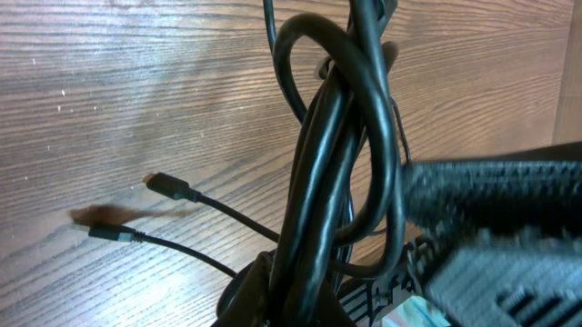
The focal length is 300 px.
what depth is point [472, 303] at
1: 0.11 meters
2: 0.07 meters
2
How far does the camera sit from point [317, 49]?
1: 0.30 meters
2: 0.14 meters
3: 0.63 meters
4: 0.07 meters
1
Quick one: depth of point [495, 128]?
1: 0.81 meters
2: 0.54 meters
2
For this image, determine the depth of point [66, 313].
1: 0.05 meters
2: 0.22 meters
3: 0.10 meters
2
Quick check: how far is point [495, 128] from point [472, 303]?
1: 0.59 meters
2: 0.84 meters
1
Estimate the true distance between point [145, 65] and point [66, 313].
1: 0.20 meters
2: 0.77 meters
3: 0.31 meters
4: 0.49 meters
1
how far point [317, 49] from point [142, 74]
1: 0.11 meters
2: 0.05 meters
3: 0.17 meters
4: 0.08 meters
3
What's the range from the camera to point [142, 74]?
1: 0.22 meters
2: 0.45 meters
1
